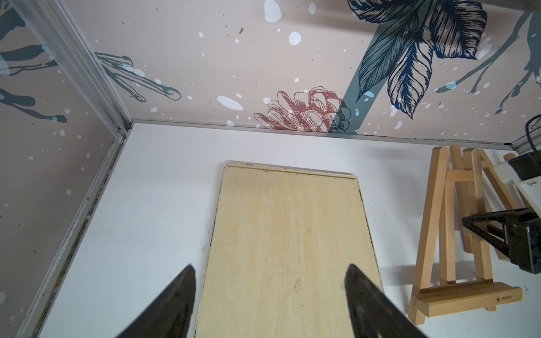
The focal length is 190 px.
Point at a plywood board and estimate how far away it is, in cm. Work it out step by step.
Pixel: (290, 234)
Endpoints: (209, 249), (378, 266)
Apparent span = √((378 − 209)² + (266 − 249)²) = 170 px
Real span ≈ 29.7 cm
Distance = focal length × real span ÷ apparent span = 190 × 29.7 ÷ 170 = 33.2 cm
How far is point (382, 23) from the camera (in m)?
0.350
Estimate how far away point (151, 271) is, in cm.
31.1
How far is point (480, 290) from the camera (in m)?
0.318
